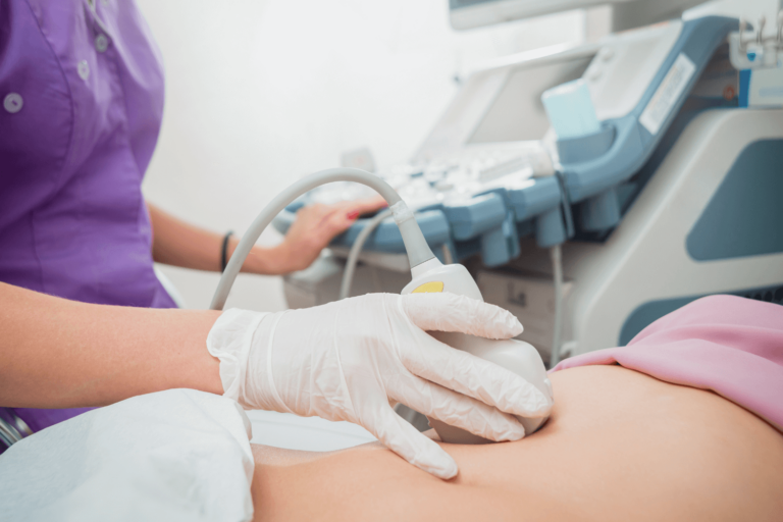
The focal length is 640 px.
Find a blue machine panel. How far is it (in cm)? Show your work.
Location: (559, 192)
Opposite edges: (277, 228), (734, 29)
Size in pixels = sqrt((734 - 277)^2 + (228 - 29)^2) = 498 px
True size ≈ 51.9 cm
Depth = focal length * true size / size in pixels = 640 * 51.9 / 498 = 66.7 cm
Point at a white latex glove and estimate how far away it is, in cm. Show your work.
Location: (378, 369)
Opposite edges: (207, 345), (546, 400)
Size in pixels = sqrt((546 - 207)^2 + (400 - 345)^2) = 343 px
True size ≈ 21.8 cm
Depth = focal length * true size / size in pixels = 640 * 21.8 / 343 = 40.7 cm
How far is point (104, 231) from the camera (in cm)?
53.9
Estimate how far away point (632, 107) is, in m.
0.696
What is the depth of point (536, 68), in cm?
88.5
